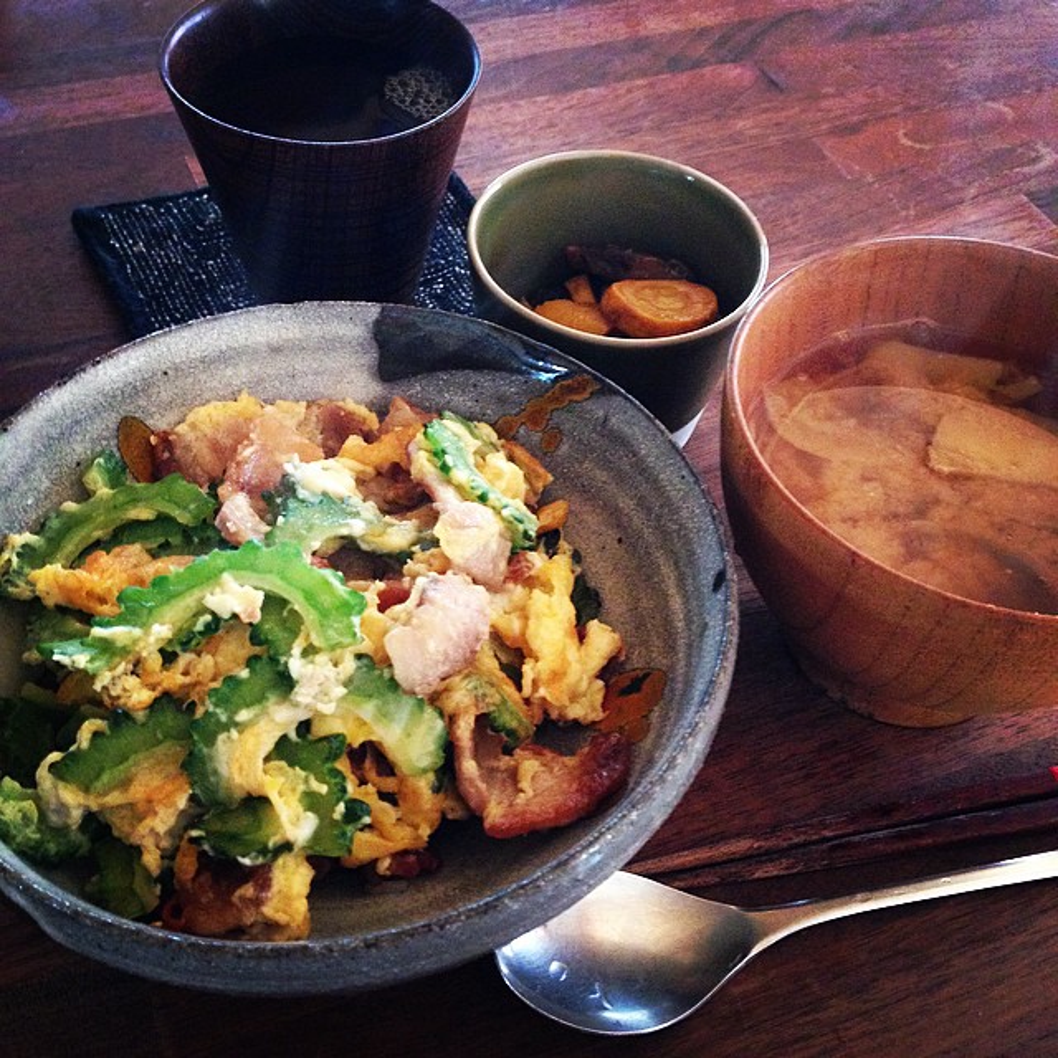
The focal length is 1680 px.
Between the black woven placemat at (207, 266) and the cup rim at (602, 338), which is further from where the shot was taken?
The black woven placemat, I'd say.

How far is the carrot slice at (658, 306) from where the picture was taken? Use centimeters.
Estimated at 44.7 centimeters.

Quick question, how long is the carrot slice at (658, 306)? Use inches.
1.2 inches end to end.

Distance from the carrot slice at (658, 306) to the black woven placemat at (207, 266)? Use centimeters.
Estimated: 14.2 centimeters.

